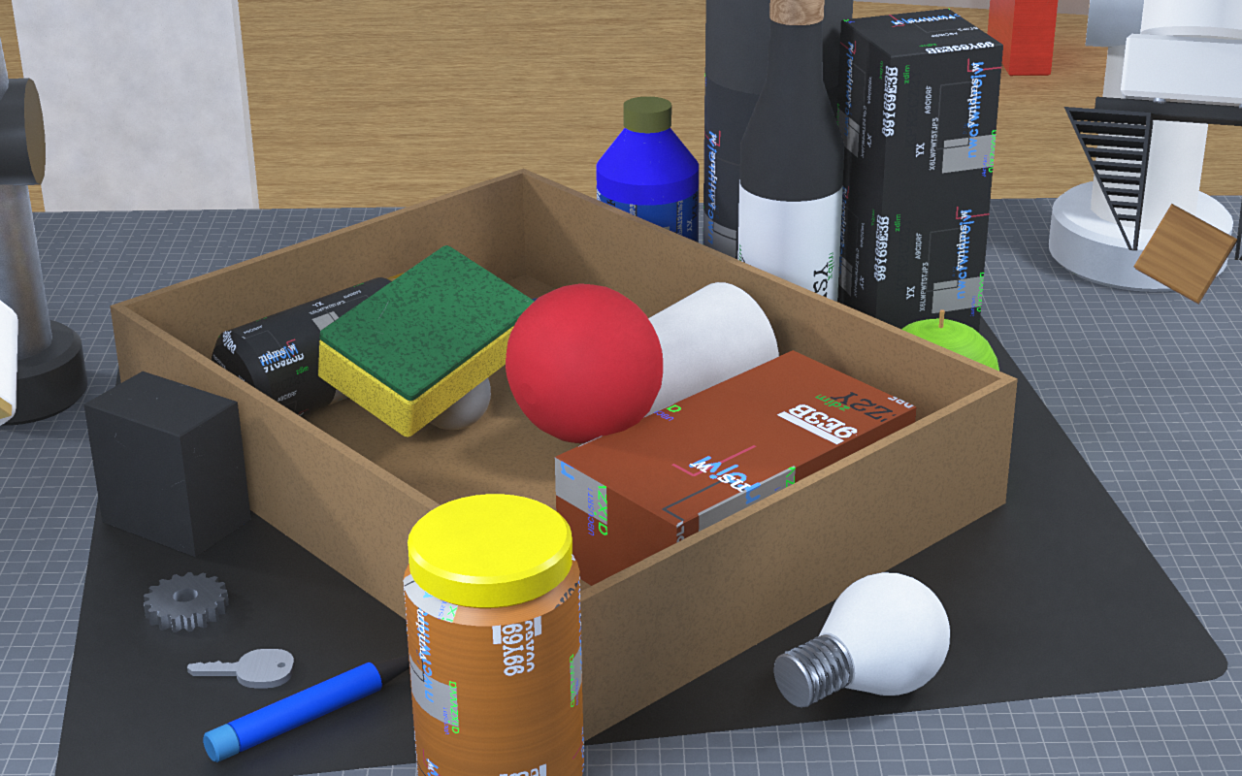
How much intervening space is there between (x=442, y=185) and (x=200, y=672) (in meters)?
2.637

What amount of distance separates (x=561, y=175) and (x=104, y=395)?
2566 mm

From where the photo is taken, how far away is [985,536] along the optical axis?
1025mm

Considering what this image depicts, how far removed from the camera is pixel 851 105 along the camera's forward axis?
1.157 metres

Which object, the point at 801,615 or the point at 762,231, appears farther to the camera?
the point at 762,231

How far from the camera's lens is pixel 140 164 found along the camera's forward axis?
2289mm

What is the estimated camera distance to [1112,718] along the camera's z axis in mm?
891

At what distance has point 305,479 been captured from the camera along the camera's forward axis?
0.996 metres

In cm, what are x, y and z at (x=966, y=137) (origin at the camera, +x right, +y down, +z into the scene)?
(19.8, -14.4, 113.2)

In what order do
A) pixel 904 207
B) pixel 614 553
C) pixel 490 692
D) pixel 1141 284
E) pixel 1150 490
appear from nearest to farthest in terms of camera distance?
1. pixel 490 692
2. pixel 614 553
3. pixel 1150 490
4. pixel 904 207
5. pixel 1141 284

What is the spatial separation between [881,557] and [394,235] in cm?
39.8

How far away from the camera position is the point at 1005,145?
365.5cm

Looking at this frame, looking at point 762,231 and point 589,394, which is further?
point 762,231

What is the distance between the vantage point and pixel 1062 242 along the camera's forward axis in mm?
1307

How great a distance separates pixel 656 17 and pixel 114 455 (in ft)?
11.371

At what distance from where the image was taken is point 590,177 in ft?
11.601

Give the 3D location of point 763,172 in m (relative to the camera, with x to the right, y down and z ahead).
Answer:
(0.081, -0.123, 1.124)
